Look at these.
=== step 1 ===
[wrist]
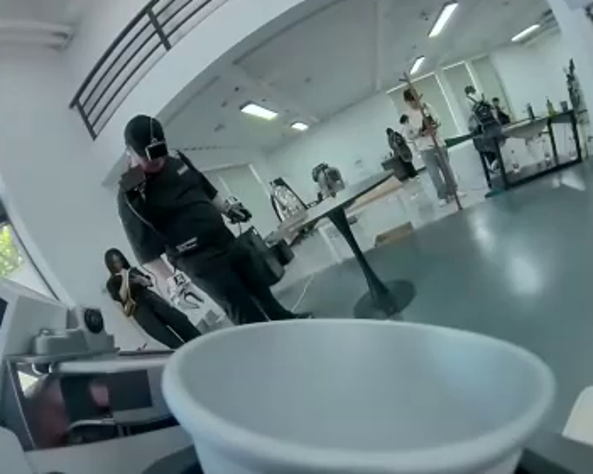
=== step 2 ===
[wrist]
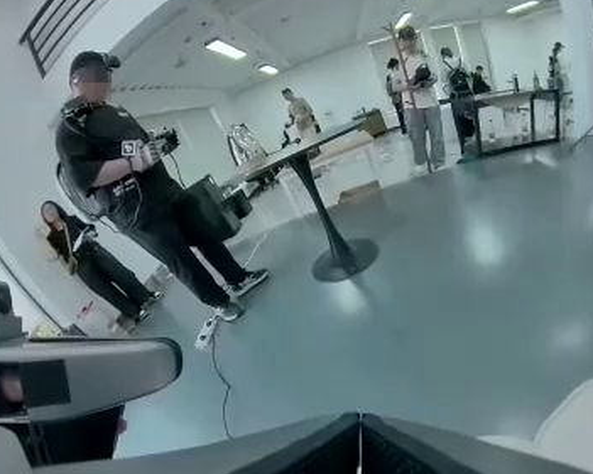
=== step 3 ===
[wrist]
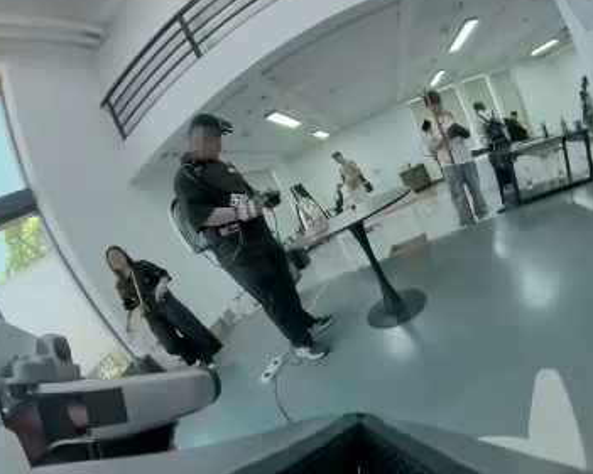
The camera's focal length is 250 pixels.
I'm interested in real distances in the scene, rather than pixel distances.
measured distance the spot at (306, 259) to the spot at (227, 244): 4.45 m
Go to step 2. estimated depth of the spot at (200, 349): 1.46 m
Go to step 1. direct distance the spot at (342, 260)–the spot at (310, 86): 3.60 m
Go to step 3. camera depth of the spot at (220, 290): 3.83 m
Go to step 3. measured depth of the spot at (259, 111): 4.20 m
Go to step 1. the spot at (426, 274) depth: 1.46 m
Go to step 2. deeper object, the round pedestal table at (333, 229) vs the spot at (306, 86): The spot at (306, 86)
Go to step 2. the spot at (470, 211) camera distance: 1.34 m
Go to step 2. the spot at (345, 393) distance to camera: 0.76 m
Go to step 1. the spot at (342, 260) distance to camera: 2.64 m
